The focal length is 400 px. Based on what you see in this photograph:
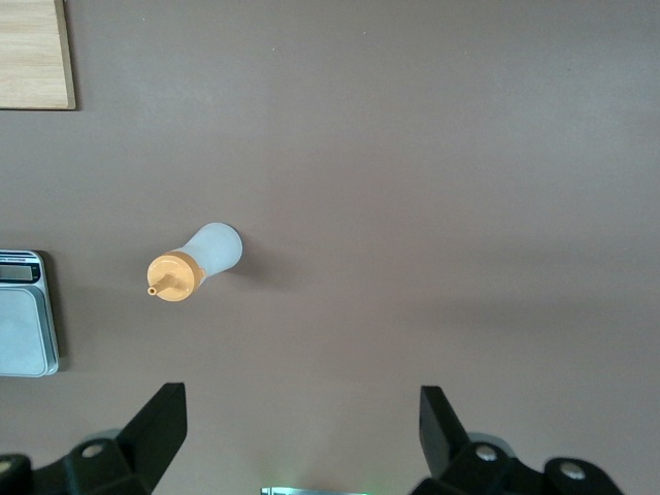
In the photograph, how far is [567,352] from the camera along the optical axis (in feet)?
1.934

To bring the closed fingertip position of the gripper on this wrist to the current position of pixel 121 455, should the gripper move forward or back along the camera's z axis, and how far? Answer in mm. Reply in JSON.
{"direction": "back", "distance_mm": 55}

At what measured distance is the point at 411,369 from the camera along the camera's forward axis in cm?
61.2

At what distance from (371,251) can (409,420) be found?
0.285 metres

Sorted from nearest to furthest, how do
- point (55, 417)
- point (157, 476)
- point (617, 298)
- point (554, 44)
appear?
point (157, 476) → point (554, 44) → point (617, 298) → point (55, 417)

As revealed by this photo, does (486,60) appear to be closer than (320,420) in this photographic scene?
Yes

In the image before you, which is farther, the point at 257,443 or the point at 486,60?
the point at 257,443

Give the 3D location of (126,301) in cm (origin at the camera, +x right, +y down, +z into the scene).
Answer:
(-32.0, 8.1, 61.5)

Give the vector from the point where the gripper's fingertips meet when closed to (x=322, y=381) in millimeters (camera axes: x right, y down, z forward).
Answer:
(-5, 147, 462)

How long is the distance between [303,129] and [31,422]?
26.62 inches

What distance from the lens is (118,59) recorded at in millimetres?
531

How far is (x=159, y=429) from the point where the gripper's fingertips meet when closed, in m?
0.058

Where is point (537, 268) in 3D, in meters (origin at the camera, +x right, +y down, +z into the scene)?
(0.291, 0.028, 0.563)

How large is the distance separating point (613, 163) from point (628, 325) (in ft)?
0.778

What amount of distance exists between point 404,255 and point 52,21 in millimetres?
559

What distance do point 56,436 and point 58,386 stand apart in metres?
0.101

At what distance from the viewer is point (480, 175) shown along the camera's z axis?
538mm

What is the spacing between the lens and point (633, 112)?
0.508 meters

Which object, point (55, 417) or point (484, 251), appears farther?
point (55, 417)

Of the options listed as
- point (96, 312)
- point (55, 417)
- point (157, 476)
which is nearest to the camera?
point (157, 476)

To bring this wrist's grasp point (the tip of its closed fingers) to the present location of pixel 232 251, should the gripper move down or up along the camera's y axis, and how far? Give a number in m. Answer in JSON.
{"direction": "up", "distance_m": 0.057}

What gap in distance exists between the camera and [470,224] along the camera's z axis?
555 mm

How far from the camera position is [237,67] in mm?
525

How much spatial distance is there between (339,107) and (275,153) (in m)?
0.105

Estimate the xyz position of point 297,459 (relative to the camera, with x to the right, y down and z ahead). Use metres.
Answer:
(-0.059, 0.352, 0.663)

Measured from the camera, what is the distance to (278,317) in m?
0.605

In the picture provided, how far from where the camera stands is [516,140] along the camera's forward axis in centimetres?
52.5
